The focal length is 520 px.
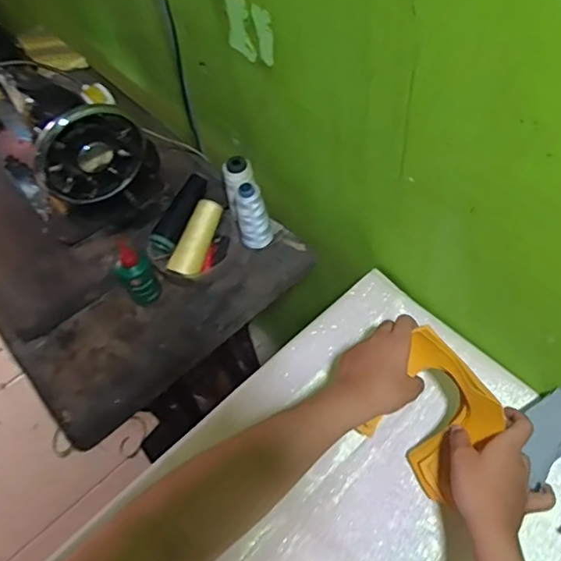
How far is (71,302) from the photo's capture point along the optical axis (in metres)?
0.760

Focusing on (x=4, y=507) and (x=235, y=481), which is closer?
(x=235, y=481)

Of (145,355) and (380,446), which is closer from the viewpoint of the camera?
(380,446)

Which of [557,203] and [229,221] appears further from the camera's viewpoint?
[229,221]

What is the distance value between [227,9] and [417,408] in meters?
0.539

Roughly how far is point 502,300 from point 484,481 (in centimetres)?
20.1

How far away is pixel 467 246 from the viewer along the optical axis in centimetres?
55.7

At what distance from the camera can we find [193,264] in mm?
737

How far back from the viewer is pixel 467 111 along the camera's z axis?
439 mm

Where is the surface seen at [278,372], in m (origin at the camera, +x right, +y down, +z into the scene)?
(0.000, 0.112, 0.678)

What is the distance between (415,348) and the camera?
56.1 cm

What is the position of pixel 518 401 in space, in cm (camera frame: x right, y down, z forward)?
(28.4, 14.3, 61.2)

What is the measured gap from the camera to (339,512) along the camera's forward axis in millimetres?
589

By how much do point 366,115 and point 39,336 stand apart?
51.1 centimetres

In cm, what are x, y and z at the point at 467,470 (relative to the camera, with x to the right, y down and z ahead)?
(17.0, 16.9, 47.6)

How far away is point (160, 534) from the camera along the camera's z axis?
379 millimetres

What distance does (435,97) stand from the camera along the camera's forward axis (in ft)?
1.503

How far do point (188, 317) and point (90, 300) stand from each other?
0.147 meters

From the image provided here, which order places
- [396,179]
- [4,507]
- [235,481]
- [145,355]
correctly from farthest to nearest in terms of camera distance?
[4,507]
[145,355]
[396,179]
[235,481]

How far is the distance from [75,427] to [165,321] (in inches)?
6.26

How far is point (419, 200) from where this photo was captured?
57.9 cm

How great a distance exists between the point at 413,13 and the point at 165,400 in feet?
3.564

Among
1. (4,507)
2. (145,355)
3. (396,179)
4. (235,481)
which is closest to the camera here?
(235,481)
